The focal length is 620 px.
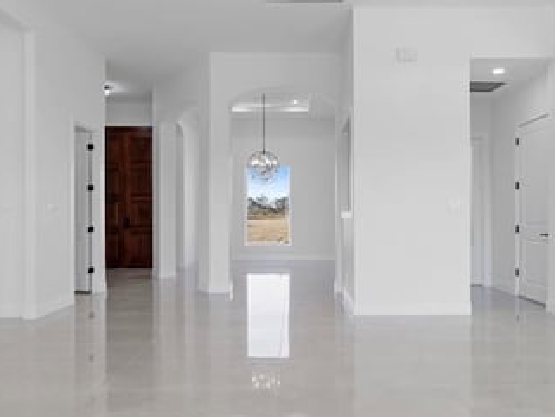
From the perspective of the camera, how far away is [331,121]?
540 inches

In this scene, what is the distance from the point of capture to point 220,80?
27.5 feet

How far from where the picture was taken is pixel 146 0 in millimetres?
6331

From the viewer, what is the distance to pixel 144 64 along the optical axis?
8.98 m

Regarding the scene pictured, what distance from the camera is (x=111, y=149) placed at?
12.0 m

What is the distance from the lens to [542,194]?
7.31 m

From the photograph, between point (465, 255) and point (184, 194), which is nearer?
point (465, 255)

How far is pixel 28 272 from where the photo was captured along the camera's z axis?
6.47m

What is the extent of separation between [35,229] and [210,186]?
2621 mm

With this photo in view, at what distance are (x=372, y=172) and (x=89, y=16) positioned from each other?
3530 mm

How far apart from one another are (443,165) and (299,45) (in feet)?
8.78

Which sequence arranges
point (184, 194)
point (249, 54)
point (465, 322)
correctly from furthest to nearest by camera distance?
point (184, 194)
point (249, 54)
point (465, 322)

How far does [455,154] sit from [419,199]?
613mm

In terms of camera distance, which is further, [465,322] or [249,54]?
[249,54]

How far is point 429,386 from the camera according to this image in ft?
12.5

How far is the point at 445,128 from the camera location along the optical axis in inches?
257

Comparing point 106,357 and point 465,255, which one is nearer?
point 106,357

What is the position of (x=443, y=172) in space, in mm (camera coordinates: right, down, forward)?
(1760, -384, 6512)

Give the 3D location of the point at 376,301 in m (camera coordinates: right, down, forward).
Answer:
(1.04, 0.98, 6.48)

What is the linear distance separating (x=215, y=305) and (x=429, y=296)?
249 cm

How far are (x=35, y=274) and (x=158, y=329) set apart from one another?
1612 mm

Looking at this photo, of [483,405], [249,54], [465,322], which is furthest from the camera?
[249,54]

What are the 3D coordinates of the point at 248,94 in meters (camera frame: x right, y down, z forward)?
(-0.40, -1.59, 8.66)
